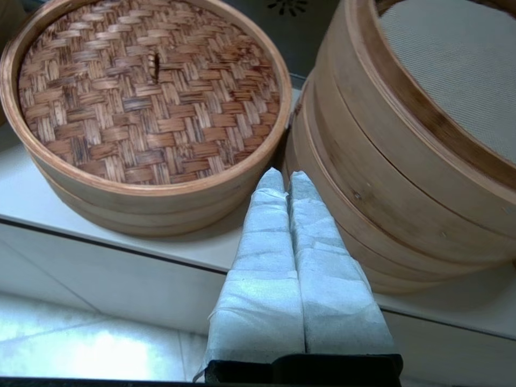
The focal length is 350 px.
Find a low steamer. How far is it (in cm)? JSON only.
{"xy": [147, 207], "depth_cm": 29.9}
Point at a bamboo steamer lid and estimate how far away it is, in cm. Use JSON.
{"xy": [147, 91], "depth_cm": 32.3}
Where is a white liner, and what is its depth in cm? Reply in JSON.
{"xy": [491, 79], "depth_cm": 27.7}
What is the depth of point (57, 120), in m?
0.30
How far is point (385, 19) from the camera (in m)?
0.28
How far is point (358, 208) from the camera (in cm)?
28.3
